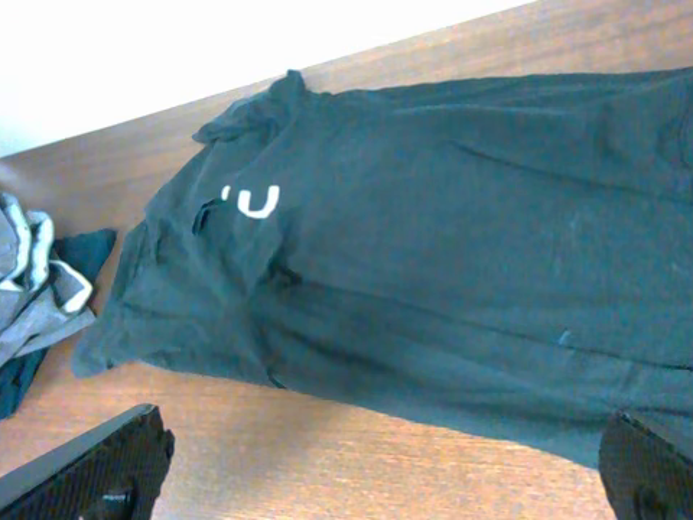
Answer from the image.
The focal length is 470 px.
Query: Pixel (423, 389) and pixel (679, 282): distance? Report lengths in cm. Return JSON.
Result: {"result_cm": 21.0}
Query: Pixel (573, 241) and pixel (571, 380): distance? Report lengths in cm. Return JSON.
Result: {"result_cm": 11.9}
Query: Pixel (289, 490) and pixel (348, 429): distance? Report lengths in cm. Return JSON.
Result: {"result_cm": 6.9}
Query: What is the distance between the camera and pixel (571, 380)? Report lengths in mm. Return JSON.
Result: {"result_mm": 330}
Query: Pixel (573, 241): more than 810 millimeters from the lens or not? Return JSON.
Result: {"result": false}
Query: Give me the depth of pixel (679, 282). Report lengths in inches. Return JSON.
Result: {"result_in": 13.0}
